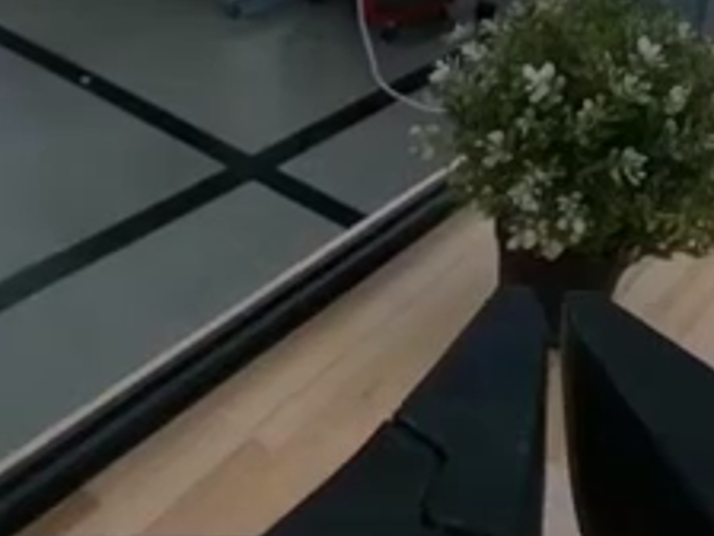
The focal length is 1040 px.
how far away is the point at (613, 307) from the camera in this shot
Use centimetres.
10.0
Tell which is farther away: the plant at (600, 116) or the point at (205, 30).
point at (205, 30)
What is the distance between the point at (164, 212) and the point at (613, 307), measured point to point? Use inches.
90.3
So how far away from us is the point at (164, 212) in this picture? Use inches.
92.4
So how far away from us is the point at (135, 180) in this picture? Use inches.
95.7
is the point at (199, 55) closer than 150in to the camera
yes
